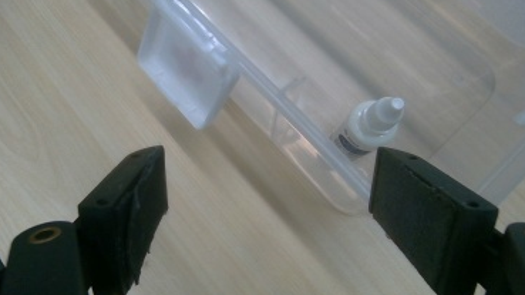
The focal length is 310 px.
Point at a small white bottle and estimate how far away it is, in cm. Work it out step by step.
Location: (370, 124)
Edges: (352, 114), (394, 135)
Apparent span = sqrt((394 - 352)^2 + (135 - 114)^2) = 47 px
Real span ≈ 2.7 cm
Distance from the camera = focal length * real span / apparent span = 310 * 2.7 / 47 = 17.8 cm
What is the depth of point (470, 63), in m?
0.25
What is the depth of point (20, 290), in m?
0.05
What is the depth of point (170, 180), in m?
0.24
